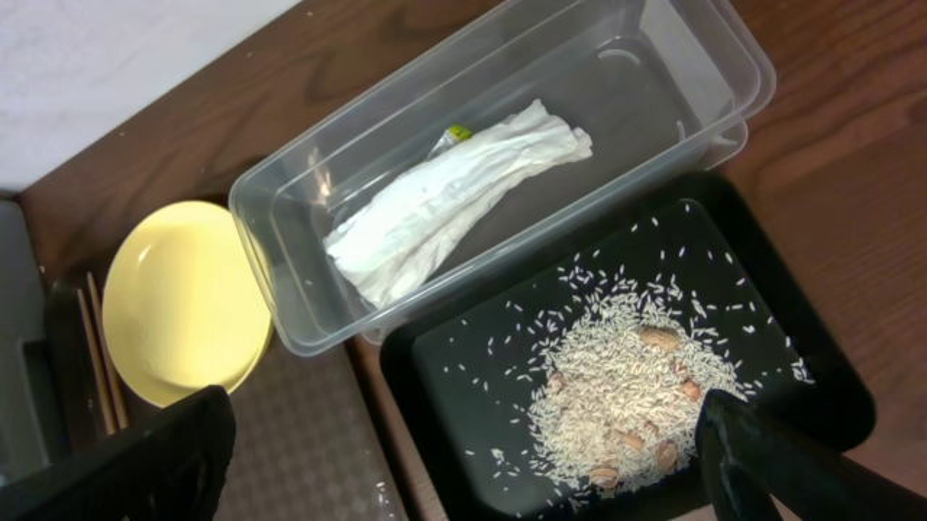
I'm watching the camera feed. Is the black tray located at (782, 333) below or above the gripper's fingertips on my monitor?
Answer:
above
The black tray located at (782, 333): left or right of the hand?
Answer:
right
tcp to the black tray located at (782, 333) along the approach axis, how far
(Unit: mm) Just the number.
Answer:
193
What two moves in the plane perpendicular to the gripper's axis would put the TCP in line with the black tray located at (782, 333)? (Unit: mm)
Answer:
right by 215; down by 104
